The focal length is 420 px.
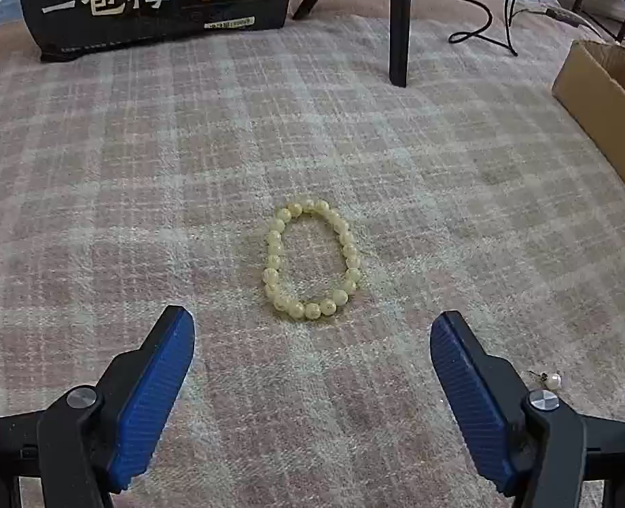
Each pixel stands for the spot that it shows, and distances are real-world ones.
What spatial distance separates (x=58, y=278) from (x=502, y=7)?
0.603m

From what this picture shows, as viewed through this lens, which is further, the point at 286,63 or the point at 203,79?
the point at 286,63

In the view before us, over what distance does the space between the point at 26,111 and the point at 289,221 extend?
21.8cm

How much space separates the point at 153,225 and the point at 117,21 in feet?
0.665

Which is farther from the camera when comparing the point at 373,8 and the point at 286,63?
the point at 373,8

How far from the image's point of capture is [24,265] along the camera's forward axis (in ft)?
0.595

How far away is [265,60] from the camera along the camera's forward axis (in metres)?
0.308

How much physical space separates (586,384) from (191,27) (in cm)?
38.4

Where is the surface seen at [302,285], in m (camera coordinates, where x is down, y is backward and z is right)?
(0.015, -0.203, -0.005)

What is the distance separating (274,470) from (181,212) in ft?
0.452

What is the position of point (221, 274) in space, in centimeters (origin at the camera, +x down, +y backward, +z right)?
(1.0, -20.0, -4.4)

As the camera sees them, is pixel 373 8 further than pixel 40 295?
Yes

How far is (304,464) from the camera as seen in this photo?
0.512 ft

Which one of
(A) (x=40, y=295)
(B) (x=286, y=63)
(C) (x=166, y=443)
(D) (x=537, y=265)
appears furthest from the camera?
(B) (x=286, y=63)

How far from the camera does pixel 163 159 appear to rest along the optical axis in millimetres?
235

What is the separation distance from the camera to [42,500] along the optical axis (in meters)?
0.125

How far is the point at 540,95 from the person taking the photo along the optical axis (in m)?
0.341

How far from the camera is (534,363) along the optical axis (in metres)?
0.191

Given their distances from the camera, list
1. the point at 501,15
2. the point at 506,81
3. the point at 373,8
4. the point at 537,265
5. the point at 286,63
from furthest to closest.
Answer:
the point at 501,15 → the point at 373,8 → the point at 506,81 → the point at 286,63 → the point at 537,265

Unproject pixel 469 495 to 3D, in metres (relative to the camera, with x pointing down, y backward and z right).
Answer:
(0.108, -0.153, 0.068)

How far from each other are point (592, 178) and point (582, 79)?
0.102 m

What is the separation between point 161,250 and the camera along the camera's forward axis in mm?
200

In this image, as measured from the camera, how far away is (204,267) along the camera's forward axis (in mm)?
200
